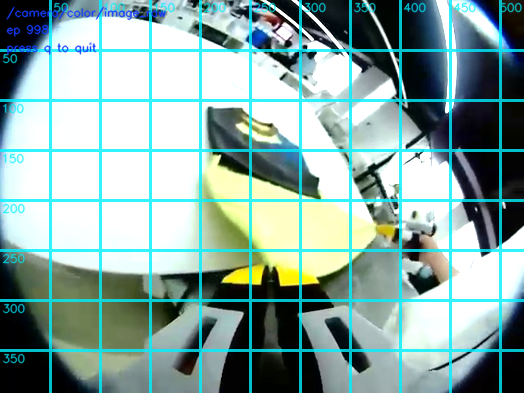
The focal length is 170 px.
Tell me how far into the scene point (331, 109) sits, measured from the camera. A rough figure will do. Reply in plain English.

The scene depth at point (331, 109) is 303 centimetres.

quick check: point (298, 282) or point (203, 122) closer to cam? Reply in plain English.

Between point (298, 282) and point (203, 122), the one closer to the camera is point (298, 282).

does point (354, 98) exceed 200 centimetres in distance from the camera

yes

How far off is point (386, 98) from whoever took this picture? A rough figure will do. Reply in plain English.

The scene depth at point (386, 98) is 336 centimetres.

